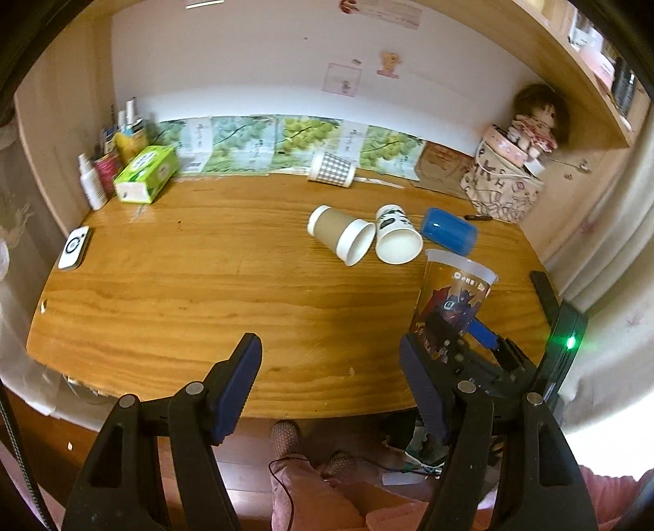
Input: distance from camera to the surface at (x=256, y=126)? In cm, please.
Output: About 48.2 cm from the camera.
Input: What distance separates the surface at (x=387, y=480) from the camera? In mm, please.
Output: Roughly 727 mm.
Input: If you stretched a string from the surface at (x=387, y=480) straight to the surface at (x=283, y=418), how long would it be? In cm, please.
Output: Estimated: 86.8 cm.
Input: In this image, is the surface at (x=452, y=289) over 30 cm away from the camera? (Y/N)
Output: N.
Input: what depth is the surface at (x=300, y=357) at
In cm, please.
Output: Its depth is about 28.5 cm.
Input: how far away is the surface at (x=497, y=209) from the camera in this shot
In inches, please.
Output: Depth: 21.2 in.
